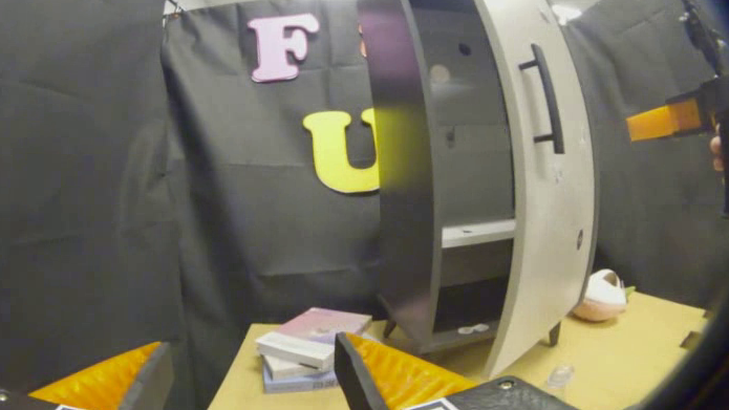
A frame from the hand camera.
Compared with the point at 161,29, is the point at 487,153 closer to the camera? yes
Can you tell how far the point at 423,298 is from the camera? Roughly is fine. 0.58 metres
What's the z-distance of the point at 274,114 from the camera? Roughly is fine. 1.16 metres
What's the distance to the point at 43,9 from the camera position? Roughly is fine. 0.39 metres
Which is farther from the spot the photo was taken from, the point at 431,314 or the point at 299,335? the point at 299,335
Tell me how far it is between the point at 274,114 and the point at 161,29. Roughly is fine. 0.69 metres
